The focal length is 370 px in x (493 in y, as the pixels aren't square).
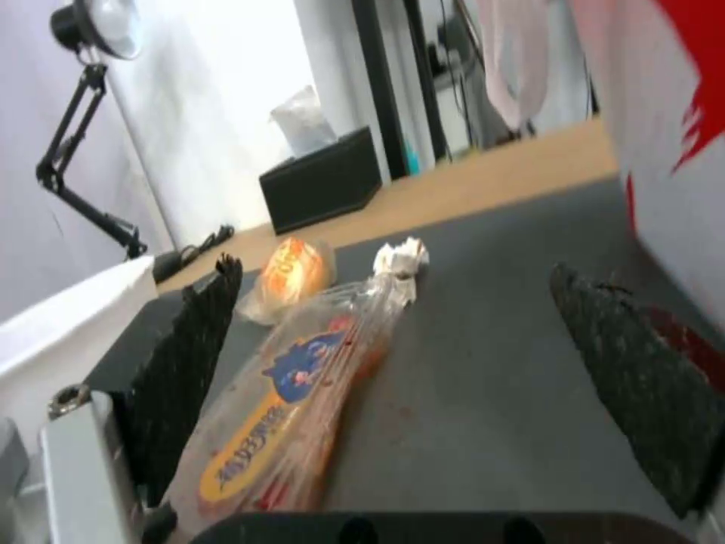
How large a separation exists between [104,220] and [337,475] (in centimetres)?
82.9

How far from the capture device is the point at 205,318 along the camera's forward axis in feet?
0.325

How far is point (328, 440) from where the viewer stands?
0.216m

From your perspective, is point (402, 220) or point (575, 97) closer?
point (402, 220)

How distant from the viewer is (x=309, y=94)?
2.143ft

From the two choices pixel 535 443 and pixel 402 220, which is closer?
pixel 535 443

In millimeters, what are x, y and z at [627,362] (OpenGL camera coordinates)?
(66, -17, -91)

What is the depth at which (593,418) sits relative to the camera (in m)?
0.189

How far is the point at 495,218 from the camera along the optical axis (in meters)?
0.403

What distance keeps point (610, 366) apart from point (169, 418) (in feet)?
0.361

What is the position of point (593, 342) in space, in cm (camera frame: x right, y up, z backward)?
(6.5, -1.5, -10.4)

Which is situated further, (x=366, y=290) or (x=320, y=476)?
(x=366, y=290)

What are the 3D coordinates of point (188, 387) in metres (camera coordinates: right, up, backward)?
(-0.043, -0.021, -0.089)

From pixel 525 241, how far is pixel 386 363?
0.553 feet

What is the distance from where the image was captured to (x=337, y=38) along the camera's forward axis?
33.39 inches

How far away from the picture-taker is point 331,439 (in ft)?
0.713

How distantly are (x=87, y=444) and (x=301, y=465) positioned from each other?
14.8 cm

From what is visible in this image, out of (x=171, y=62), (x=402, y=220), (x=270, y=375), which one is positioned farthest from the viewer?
(x=171, y=62)

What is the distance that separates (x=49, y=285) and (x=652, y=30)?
1.310 metres

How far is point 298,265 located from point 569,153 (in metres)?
0.372

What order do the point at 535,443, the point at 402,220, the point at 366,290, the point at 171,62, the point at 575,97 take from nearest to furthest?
the point at 535,443 → the point at 366,290 → the point at 402,220 → the point at 171,62 → the point at 575,97

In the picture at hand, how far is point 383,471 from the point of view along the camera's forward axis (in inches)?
8.20

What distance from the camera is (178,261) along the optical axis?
2.756 feet
